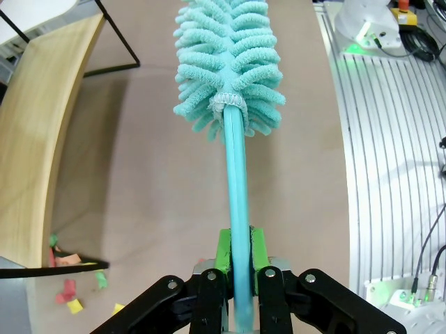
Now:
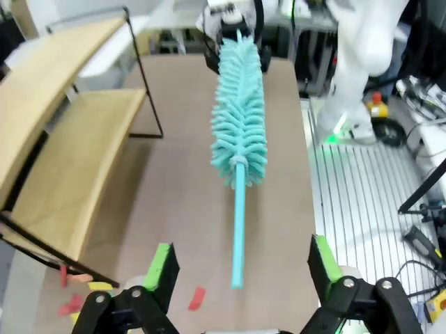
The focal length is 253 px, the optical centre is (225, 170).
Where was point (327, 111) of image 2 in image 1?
[347, 16]
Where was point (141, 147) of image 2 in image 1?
[113, 84]
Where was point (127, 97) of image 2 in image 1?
[82, 28]
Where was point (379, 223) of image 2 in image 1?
[415, 153]
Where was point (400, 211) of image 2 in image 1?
[441, 145]
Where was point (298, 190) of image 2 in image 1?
[321, 117]
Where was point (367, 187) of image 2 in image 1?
[400, 108]
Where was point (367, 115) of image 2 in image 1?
[394, 22]
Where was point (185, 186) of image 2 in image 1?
[171, 125]
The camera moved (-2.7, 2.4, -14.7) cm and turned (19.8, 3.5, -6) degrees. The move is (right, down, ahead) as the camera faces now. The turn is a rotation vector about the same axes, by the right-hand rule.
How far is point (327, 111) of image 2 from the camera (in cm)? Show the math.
Same point in image 1: (347, 16)
Lens distortion: too large to triangulate
Estimated depth: about 82.7 cm
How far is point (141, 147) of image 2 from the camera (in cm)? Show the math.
Same point in image 1: (113, 84)
Lens distortion: too large to triangulate
Estimated depth: about 64.8 cm
